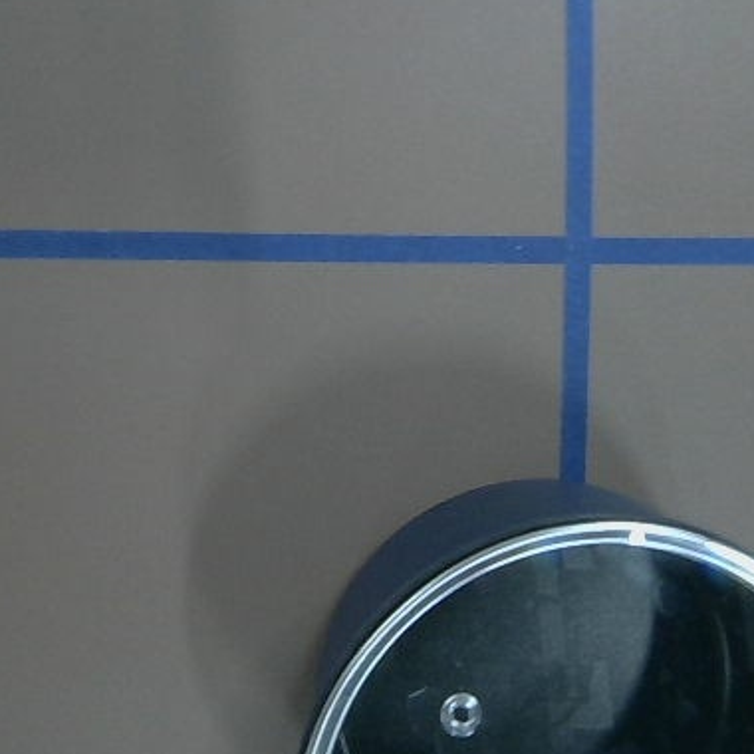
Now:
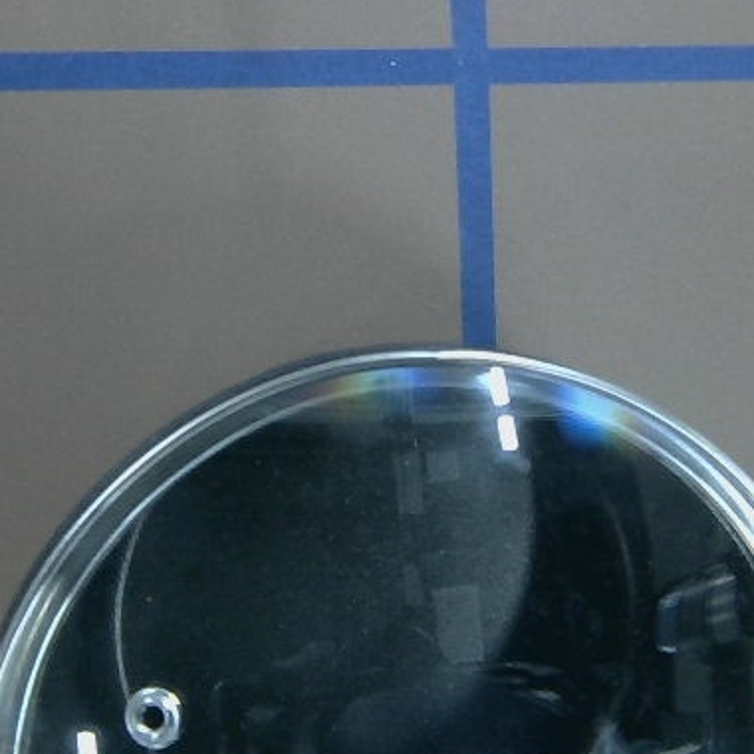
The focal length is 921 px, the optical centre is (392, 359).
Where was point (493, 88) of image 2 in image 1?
[593, 267]
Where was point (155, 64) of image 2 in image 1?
[342, 244]
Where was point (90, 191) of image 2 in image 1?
[289, 336]
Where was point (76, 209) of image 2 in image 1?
[278, 349]
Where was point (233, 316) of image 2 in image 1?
[388, 432]
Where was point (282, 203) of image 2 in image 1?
[430, 349]
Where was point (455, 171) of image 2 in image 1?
[562, 329]
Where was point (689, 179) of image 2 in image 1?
[744, 340]
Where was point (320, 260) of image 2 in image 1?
[456, 393]
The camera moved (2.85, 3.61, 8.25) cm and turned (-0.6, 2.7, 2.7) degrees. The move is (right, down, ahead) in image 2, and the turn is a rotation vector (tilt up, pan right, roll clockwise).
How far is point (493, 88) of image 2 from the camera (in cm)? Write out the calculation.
Same point in image 1: (593, 267)
Lens distortion: small
Corrected for the turn = (593, 267) rotated by (0.6, -2.7, -2.7) degrees = (543, 250)
Disparity in y = 250 - 88 = 162 px
Pixels from centre = 250 - 359 = -109 px
Depth = (focal length * move down - pixels from centre * move ahead) / disparity = (921 * 3.61 - (-109) * 8.25) / 162 = (3324.81 - (-899.25)) / 162 = 4224.06 / 162 = 26.1 cm
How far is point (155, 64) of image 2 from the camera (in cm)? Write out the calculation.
Same point in image 1: (342, 244)
Lens distortion: small
Corrected for the turn = (342, 244) rotated by (0.6, -2.7, -2.7) degrees = (293, 237)
Disparity in y = 237 - 64 = 173 px
Pixels from centre = 237 - 359 = -122 px
Depth = (focal length * move down - pixels from centre * move ahead) / disparity = (921 * 3.61 - (-122) * 8.25) / 173 = (3324.81 - (-1006.5)) / 173 = 4331.31 / 173 = 25.0 cm
